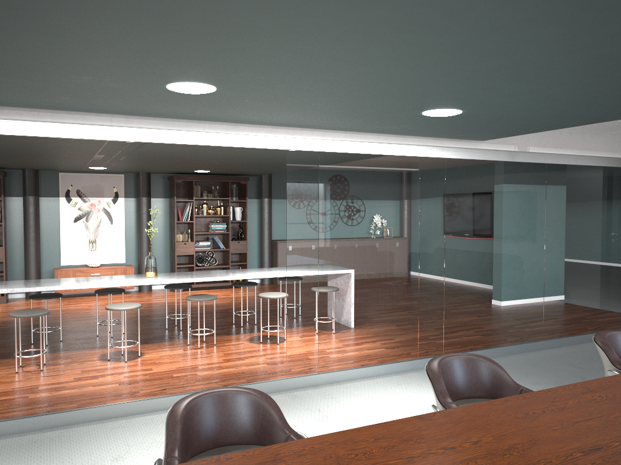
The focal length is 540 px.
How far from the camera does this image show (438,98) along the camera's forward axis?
2975mm

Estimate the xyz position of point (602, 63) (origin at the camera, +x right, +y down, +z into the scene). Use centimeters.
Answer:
(122, -71, 224)

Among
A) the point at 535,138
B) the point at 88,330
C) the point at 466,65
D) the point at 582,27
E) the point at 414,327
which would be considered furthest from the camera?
the point at 88,330

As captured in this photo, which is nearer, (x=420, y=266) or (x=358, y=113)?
(x=358, y=113)

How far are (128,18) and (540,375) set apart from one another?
428 cm

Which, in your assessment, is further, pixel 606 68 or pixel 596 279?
pixel 596 279

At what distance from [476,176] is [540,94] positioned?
7.03 feet

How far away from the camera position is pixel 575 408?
1.93 metres

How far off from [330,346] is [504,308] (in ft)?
6.27

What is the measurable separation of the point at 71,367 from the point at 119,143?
208 centimetres

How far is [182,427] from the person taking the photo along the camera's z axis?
5.83 ft

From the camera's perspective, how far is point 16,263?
852 centimetres

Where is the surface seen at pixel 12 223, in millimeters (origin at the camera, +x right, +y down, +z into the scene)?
(-4699, -139, 8479)

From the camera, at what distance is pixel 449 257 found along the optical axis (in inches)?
192

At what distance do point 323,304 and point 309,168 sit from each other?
1.10m

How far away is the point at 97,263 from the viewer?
9040 millimetres

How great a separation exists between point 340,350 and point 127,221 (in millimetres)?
5998

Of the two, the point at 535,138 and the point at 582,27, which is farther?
the point at 535,138

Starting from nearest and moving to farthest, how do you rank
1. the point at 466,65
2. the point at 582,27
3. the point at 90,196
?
the point at 582,27, the point at 466,65, the point at 90,196

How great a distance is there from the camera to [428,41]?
1.95m

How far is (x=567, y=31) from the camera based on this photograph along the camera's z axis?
6.05 ft

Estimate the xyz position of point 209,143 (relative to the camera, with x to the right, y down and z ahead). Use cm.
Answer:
(-72, -64, 385)

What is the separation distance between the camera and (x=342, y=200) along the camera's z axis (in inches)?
172
